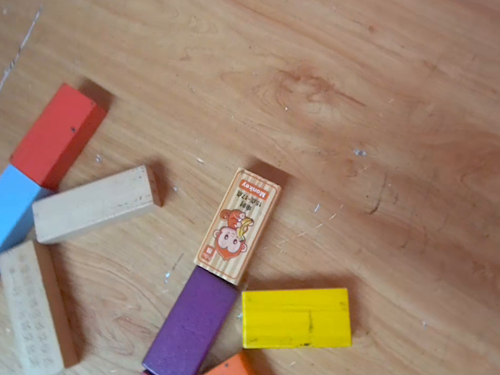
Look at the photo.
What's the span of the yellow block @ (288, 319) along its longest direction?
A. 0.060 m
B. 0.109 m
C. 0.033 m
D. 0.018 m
A
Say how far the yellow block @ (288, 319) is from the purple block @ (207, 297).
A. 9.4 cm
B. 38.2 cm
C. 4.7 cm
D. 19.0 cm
C
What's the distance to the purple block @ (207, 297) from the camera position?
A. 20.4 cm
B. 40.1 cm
A
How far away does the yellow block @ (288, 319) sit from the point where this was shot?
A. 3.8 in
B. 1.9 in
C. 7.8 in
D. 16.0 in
C
